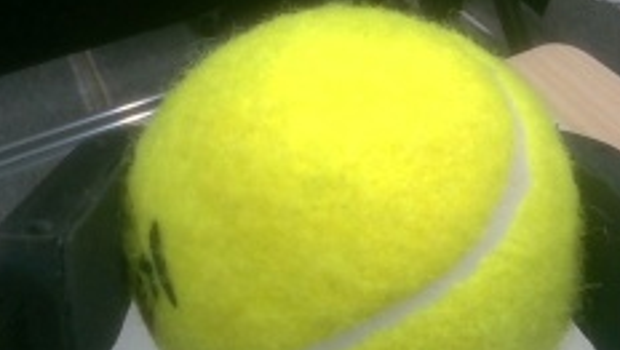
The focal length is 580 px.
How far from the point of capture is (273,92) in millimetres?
69

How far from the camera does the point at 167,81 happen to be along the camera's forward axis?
1.27 m

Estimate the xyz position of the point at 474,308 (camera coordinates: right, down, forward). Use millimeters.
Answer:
(19, 15, 68)

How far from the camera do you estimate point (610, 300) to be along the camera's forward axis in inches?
3.22

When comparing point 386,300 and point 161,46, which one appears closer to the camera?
point 386,300

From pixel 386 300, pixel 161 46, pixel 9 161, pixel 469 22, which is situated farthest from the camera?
pixel 469 22

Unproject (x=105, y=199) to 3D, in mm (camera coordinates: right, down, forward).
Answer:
(-27, 3, 76)

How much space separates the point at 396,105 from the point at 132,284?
0.04 metres

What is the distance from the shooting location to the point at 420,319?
0.07m

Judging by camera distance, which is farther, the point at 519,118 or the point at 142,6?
the point at 142,6

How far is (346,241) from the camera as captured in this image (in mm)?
65

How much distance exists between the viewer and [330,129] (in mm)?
66

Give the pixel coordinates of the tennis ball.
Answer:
(351,223)

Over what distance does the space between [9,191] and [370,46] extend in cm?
116.7

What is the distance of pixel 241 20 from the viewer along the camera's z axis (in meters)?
1.39

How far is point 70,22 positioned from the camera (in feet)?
3.79

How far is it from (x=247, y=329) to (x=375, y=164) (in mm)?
24

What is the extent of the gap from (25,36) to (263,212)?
1.23 metres
